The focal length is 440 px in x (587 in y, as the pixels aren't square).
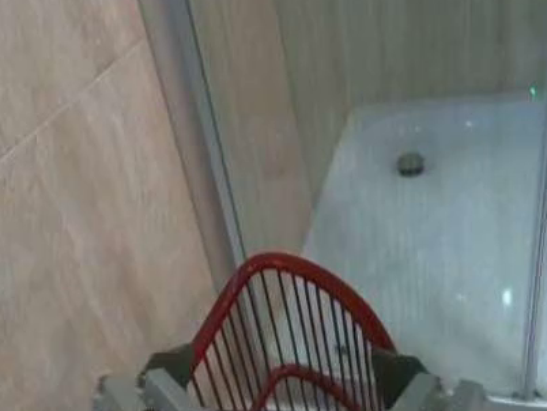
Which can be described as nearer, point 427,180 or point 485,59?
point 485,59

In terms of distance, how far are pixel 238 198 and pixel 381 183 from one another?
170 millimetres

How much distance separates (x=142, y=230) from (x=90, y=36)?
14.8 cm

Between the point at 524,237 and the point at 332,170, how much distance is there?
213mm

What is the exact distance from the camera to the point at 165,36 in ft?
1.44

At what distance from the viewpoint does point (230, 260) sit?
547mm

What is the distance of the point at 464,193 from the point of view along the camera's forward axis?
45.8cm

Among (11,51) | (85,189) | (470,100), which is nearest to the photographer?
(11,51)

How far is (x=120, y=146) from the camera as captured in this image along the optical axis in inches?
16.24

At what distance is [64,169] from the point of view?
35.2 centimetres

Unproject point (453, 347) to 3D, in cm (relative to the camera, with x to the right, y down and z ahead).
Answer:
(20.9, 12.4, 51.6)

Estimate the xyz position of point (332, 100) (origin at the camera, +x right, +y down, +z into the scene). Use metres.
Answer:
(0.068, -0.091, 0.516)

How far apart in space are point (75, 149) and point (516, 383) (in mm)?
498

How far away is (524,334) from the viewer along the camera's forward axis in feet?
1.57

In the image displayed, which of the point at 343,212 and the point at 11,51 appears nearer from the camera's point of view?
the point at 11,51

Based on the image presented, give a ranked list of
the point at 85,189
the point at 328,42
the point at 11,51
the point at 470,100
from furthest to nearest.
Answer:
1. the point at 328,42
2. the point at 470,100
3. the point at 85,189
4. the point at 11,51

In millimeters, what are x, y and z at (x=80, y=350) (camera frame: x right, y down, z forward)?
(-166, 94, 371)

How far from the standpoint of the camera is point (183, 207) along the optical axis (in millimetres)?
505

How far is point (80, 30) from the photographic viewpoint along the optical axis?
1.193 feet

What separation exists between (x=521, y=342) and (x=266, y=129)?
331 mm

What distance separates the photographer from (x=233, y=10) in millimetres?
461

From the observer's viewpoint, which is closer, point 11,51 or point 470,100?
point 11,51

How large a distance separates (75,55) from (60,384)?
0.667 ft
